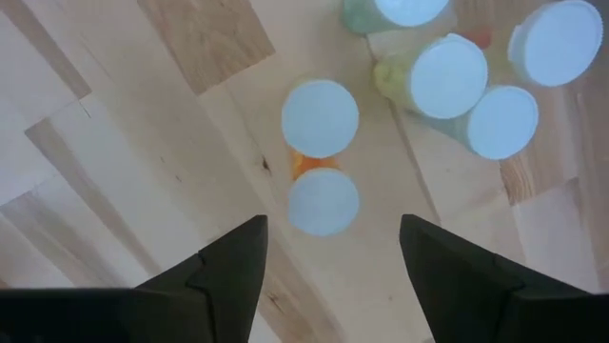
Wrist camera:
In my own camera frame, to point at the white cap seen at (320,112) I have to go up.
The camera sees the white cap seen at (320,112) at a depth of ten centimetres.
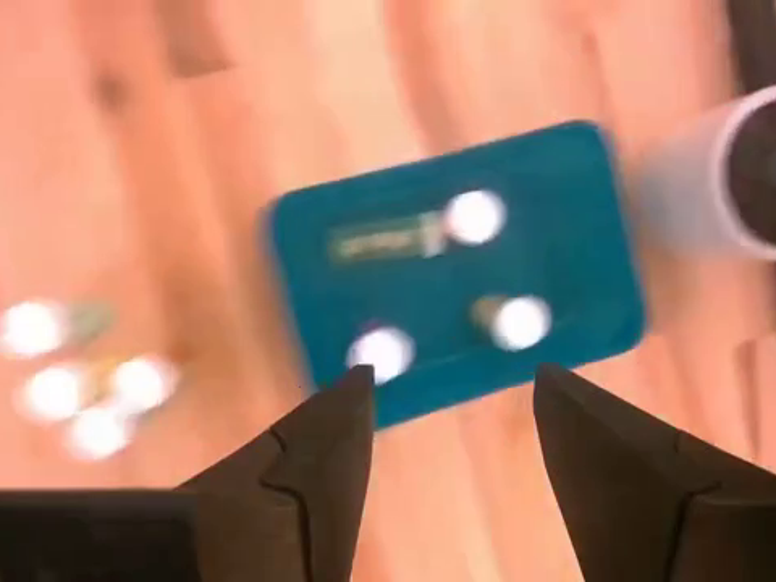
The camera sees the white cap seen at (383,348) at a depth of twenty-seven centimetres.
